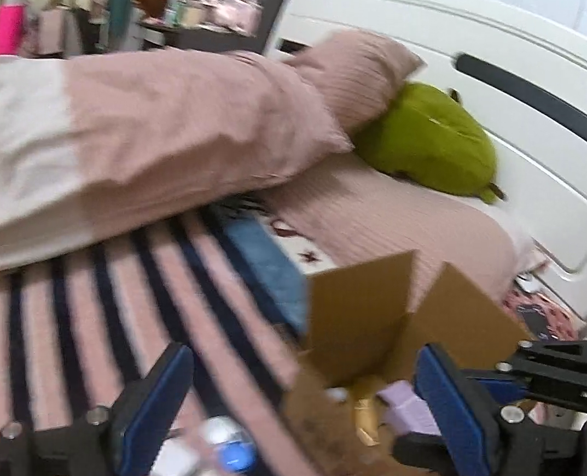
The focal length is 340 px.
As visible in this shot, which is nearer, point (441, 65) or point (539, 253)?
point (539, 253)

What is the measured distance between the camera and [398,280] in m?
0.305

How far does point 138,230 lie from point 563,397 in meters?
0.564

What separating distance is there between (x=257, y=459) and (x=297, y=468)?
0.129ft

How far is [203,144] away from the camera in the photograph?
1.529ft

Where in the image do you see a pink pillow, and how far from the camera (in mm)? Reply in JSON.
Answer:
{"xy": [350, 72], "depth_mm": 553}

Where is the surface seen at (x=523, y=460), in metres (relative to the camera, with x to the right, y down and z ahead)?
(0.052, 0.050, 0.050)

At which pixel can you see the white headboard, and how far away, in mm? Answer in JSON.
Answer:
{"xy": [526, 116], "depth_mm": 593}

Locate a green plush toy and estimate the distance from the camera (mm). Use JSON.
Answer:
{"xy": [433, 143], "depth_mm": 611}

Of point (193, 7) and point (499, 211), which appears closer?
point (499, 211)

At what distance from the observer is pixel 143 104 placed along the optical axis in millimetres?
453

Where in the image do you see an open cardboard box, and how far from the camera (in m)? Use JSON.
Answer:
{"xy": [356, 323], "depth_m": 0.292}

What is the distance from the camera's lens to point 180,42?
1150 millimetres

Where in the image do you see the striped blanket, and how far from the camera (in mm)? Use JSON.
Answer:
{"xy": [50, 334], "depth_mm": 311}

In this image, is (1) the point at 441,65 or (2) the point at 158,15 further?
(2) the point at 158,15

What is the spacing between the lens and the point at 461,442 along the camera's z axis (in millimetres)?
70

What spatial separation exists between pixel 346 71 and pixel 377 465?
588 mm

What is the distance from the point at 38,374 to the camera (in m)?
0.265

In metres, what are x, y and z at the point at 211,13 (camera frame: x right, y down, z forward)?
(-0.388, -1.049, 1.277)

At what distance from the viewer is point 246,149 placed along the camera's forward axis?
0.515 meters

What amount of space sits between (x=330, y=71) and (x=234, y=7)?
1148 mm

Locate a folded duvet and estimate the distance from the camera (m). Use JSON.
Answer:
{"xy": [88, 148], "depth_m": 0.389}

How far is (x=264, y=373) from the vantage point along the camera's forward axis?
1.163 ft
